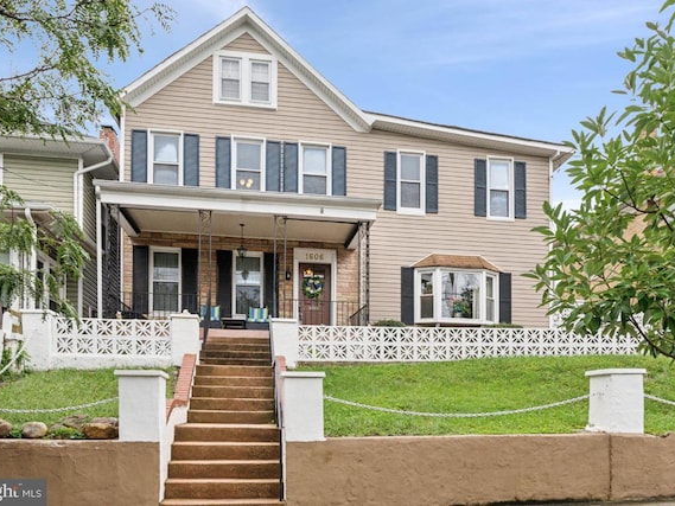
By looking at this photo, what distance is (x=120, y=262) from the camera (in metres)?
16.2

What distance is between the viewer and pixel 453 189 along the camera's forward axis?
18.8 meters

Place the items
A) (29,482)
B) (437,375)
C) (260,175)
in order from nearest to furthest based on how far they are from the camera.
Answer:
(29,482) → (437,375) → (260,175)

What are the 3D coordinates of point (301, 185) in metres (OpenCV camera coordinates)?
(-0.96, -1.83, 17.76)

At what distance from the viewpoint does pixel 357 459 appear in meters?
7.36

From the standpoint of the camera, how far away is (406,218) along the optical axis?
18.3 m

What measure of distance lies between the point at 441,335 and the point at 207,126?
8.26m

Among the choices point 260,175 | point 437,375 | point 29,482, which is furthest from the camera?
point 260,175

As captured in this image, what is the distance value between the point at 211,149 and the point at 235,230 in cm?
227

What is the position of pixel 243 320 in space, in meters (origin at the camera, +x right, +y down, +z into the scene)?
(-2.33, 1.68, 16.32)

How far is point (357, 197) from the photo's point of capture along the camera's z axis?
55.0 ft

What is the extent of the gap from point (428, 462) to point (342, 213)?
28.5ft

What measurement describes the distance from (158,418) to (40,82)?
13.2 ft

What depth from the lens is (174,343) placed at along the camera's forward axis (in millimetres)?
12555

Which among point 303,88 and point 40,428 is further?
point 303,88

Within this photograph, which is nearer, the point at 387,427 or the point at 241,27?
the point at 387,427

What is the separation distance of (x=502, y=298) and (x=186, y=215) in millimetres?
9028

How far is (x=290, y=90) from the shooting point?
714 inches

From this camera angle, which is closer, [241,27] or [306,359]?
[306,359]

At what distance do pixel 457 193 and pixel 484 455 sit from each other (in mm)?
12061

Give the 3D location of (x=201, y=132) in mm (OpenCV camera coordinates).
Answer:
(-3610, -3204, 17365)

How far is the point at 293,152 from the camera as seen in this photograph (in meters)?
17.9

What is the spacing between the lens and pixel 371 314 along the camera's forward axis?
1794 cm
